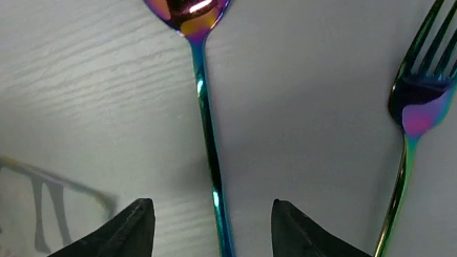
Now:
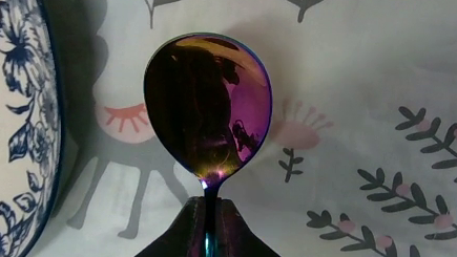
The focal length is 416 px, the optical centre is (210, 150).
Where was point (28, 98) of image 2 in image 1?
out of view
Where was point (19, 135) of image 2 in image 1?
out of view
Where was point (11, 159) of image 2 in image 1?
out of view
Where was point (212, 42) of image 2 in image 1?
out of view
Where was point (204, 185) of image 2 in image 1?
moved
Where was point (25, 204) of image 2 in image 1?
out of view
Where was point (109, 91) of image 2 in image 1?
out of view
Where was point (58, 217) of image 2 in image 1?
out of view
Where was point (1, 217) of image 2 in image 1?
out of view
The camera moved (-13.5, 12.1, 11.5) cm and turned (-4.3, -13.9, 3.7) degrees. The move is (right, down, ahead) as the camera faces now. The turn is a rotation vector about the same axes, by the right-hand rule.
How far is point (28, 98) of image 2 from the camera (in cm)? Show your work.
Match in image 1: out of view, so can't triangulate
Depth by eye ≈ 16.2 cm
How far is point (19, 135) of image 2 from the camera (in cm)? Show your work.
Match in image 1: out of view, so can't triangulate
Depth by eye ≈ 17.1 cm
